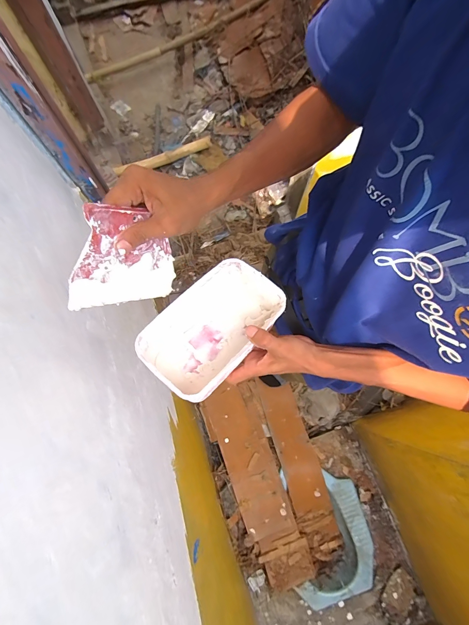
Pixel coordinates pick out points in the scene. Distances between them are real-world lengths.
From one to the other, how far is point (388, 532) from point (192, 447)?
0.83 m

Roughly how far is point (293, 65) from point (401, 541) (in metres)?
2.30

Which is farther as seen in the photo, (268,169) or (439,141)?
(268,169)

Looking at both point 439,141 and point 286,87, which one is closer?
point 439,141

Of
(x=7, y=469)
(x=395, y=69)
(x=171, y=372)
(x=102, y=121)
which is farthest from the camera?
(x=102, y=121)

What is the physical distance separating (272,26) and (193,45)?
51.6 cm

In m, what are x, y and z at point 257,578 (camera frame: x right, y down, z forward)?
(0.087, 1.005, 1.135)

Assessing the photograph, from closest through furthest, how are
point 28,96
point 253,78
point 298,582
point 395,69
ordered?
point 395,69, point 28,96, point 298,582, point 253,78

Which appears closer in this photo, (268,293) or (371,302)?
(371,302)

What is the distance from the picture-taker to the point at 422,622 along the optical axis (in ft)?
3.49

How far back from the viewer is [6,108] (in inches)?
20.19

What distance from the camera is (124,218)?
0.30m

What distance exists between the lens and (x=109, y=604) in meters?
0.35

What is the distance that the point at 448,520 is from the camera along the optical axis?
2.512ft

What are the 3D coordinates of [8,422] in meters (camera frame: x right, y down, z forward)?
(-0.217, 0.105, 0.288)

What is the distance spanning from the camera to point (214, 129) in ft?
5.85

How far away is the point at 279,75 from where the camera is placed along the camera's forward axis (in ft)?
5.47

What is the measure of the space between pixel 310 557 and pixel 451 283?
1.29 m

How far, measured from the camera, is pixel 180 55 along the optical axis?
1960 mm

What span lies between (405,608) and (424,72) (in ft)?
5.19

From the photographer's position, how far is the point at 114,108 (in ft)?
6.09

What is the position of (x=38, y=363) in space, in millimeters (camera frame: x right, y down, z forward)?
(-245, 64, 376)

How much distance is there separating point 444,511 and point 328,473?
49.2 cm
